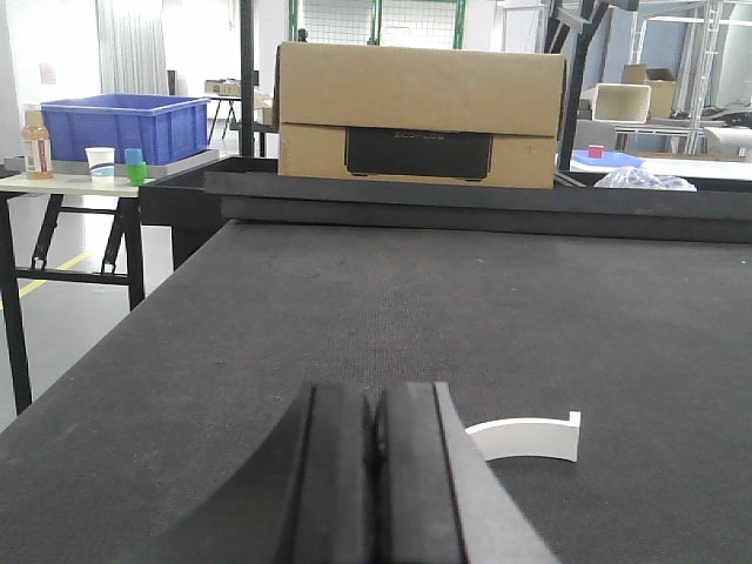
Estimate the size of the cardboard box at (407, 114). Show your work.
True span ≈ 45.8 cm
Endpoints: (277, 108), (559, 122)
Apparent span = sqrt((559 - 277)^2 + (122 - 108)^2) = 282 px
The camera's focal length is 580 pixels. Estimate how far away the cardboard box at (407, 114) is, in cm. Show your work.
Depth = focal length * true span / apparent span = 580 * 45.8 / 282 = 94.2 cm
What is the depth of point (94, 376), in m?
0.468
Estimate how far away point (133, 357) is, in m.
0.502
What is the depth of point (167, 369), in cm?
48.2
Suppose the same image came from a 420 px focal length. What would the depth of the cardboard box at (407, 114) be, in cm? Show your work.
Depth = focal length * true span / apparent span = 420 * 45.8 / 282 = 68.2 cm
